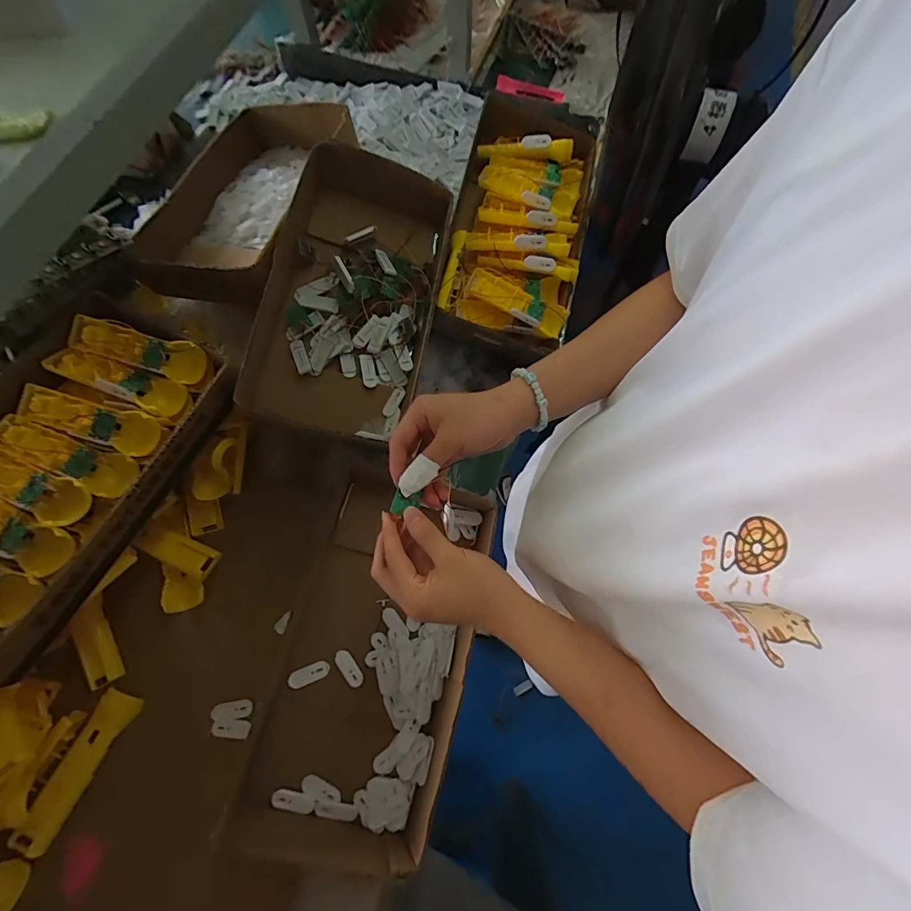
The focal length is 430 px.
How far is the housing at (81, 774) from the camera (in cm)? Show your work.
Edge pixels: (127, 694), (19, 853)
Actual size ≈ 22.5 cm
Size in pixels = √((127 − 19)² + (853 − 694)²) = 192 px
Distance = focal length × actual size / size in pixels = 430 × 22.5 / 192 = 50.4 cm
